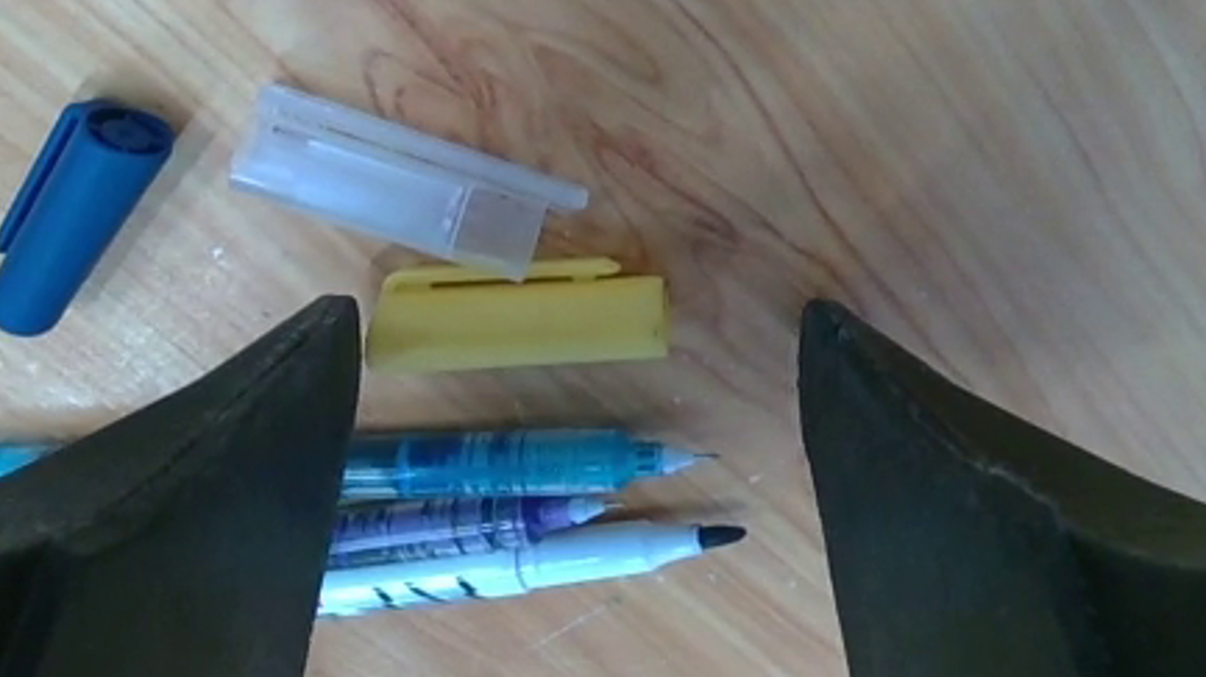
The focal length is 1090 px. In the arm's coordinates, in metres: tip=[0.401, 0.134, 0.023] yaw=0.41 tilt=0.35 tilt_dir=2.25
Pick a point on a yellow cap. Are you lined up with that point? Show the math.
Yellow cap: at (447, 318)
Going straight down, the gripper lands at: (538, 321)
Offset right in the picture ~ -0.013 m
Offset up in the picture ~ 0.001 m
Picture right, in the arm's axes = (cos(yaw), sin(yaw)) = (cos(0.41), sin(0.41)) = (0.917, 0.399)
Picture up, in the arm's axes = (-sin(yaw), cos(yaw)) = (-0.399, 0.917)
Move = offset right * picture right + offset up * picture up = -0.013 * (0.917, 0.399) + 0.001 * (-0.399, 0.917) = (-0.012, -0.004) m
New position = tip + move = (0.401, 0.134) + (-0.012, -0.004) = (0.389, 0.130) m
Distance to move = sqrt((-0.012)**2 + (-0.004)**2) = 0.013 m
Lined up (within 0.02 m)? 0.013 < 0.02, so yes
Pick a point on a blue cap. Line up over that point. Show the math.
Blue cap: at (107, 146)
Going straight down, the gripper lands at: (538, 321)
Offset right in the picture ~ -0.054 m
Offset up in the picture ~ 0.027 m
Picture right, in the arm's axes = (cos(yaw), sin(yaw)) = (cos(0.41), sin(0.41)) = (0.917, 0.399)
Picture up, in the arm's axes = (-sin(yaw), cos(yaw)) = (-0.399, 0.917)
Move = offset right * picture right + offset up * picture up = -0.054 * (0.917, 0.399) + 0.027 * (-0.399, 0.917) = (-0.060, 0.003) m
New position = tip + move = (0.401, 0.134) + (-0.060, 0.003) = (0.341, 0.137) m
Distance to move = sqrt((-0.060)**2 + 0.003**2) = 0.060 m
Lined up to begin with (within 0.02 m)? 0.060 >= 0.02, so no
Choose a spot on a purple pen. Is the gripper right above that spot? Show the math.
Purple pen: at (385, 533)
Going straight down, the gripper lands at: (538, 321)
Offset right in the picture ~ -0.026 m
Offset up in the picture ~ -0.045 m
Picture right, in the arm's axes = (cos(yaw), sin(yaw)) = (cos(0.41), sin(0.41)) = (0.917, 0.399)
Picture up, in the arm's axes = (-sin(yaw), cos(yaw)) = (-0.399, 0.917)
Move = offset right * picture right + offset up * picture up = -0.026 * (0.917, 0.399) + (-0.045) * (-0.399, 0.917) = (-0.006, -0.052) m
New position = tip + move = (0.401, 0.134) + (-0.006, -0.052) = (0.395, 0.082) m
Distance to move = sqrt((-0.006)**2 + (-0.052)**2) = 0.052 m
Lined up (within 0.02 m)? 0.052 >= 0.02, so no
